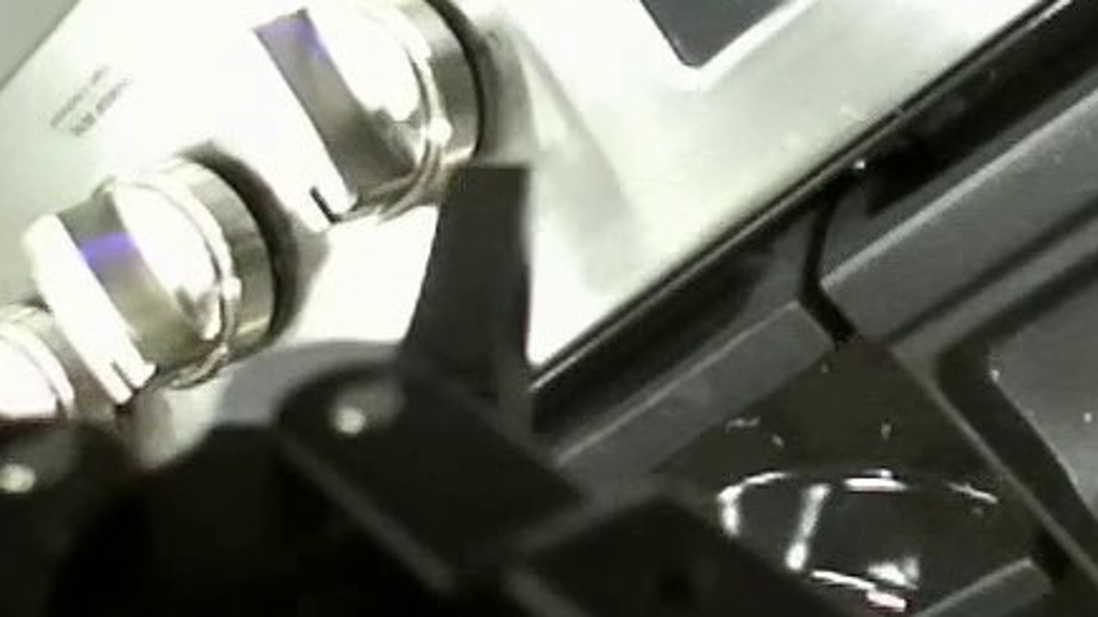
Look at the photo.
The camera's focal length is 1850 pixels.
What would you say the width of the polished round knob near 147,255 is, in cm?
4.6 cm

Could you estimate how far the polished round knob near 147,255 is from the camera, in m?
0.394 m

